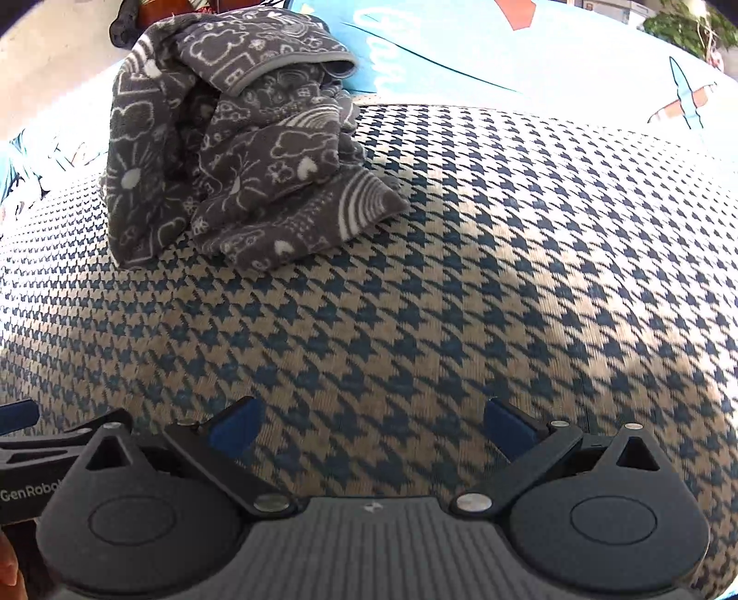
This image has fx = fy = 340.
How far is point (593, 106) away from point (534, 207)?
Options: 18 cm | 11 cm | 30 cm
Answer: 30 cm
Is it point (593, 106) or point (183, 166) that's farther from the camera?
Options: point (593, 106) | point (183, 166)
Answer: point (593, 106)
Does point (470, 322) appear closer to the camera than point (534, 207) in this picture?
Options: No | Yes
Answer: Yes
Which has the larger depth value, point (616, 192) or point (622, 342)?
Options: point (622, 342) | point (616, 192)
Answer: point (616, 192)
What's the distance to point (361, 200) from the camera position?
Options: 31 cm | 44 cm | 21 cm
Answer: 21 cm
